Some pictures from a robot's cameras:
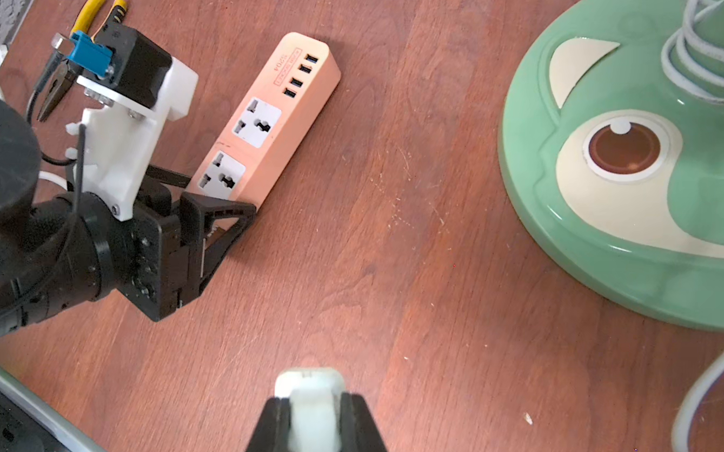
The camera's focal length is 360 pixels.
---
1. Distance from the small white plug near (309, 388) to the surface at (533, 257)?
0.213 m.
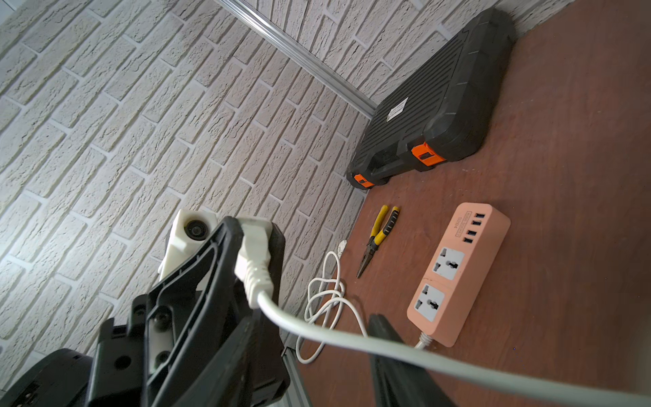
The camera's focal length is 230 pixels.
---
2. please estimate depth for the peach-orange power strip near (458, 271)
0.261 m.
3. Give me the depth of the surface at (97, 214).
0.539 m.
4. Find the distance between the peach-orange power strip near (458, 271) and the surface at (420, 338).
0.092 m.
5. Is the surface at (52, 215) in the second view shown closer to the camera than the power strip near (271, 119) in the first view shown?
No.
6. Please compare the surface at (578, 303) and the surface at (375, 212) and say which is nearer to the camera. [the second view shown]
The surface at (578, 303).
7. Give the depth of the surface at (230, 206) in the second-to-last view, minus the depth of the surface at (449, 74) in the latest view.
-0.145 m.
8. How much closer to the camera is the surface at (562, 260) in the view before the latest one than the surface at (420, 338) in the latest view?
0.040 m.
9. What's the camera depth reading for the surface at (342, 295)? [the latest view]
0.512 m.
